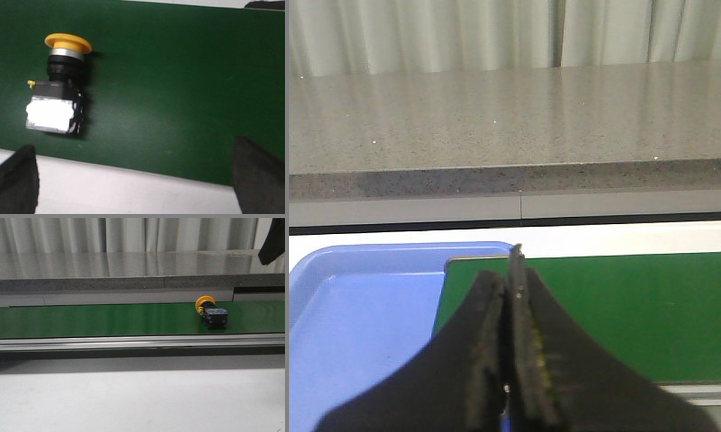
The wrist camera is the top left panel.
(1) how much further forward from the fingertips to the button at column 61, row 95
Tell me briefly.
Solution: 121 mm more.
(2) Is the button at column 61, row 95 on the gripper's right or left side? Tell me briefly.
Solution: Left for the button at column 61, row 95.
